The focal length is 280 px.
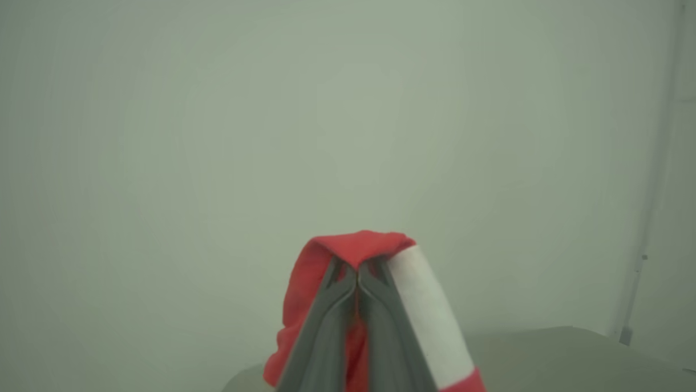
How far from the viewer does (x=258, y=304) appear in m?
0.695

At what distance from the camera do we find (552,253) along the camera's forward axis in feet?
2.651

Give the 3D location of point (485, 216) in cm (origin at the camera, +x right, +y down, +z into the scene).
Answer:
(40.2, 5.9, 81.2)

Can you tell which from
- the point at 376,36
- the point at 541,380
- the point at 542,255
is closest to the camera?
the point at 541,380

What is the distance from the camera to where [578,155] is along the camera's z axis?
2.550ft

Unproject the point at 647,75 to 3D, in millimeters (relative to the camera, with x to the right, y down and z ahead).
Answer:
(805, -327, 728)

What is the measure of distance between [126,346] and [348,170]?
0.665 metres

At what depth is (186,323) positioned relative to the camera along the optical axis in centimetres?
65.1

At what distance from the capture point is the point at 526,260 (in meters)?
0.839

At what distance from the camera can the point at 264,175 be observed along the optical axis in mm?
674

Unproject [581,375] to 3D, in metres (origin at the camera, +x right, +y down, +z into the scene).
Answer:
(0.499, 0.383, 0.546)

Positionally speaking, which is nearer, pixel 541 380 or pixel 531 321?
pixel 541 380

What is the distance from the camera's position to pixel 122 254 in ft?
1.981

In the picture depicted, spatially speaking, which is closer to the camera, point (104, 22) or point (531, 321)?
point (104, 22)

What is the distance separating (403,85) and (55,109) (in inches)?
29.45

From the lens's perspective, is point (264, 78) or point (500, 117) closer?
point (264, 78)

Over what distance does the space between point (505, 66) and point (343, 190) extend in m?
0.564

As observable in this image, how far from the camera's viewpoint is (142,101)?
59.9 centimetres

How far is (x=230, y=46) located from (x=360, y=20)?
0.304m

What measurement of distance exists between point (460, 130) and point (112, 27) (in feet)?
2.683

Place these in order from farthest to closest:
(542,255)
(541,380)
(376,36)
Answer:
(542,255) > (376,36) > (541,380)

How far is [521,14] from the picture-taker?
734 millimetres

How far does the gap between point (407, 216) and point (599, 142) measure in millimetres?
590
